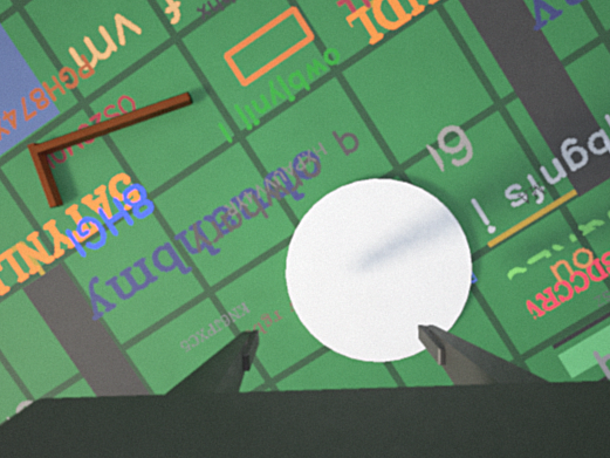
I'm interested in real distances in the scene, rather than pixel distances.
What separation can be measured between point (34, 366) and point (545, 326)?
0.877 feet

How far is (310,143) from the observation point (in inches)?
7.21

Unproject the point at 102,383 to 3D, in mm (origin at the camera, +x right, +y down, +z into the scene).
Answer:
(-108, 82, 196)

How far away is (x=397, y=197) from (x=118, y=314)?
156 millimetres

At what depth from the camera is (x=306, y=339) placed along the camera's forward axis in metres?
0.190

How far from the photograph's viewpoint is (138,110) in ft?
0.589

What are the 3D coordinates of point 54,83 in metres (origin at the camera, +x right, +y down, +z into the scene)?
(-0.127, -0.073, 0.186)

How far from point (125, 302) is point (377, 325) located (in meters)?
0.131

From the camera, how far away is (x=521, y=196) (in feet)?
0.594

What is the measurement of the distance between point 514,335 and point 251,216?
0.147m

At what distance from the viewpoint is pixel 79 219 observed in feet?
0.625

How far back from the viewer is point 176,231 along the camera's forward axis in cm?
18.9

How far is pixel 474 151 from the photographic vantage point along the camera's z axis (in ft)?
0.592

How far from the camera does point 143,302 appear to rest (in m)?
0.192
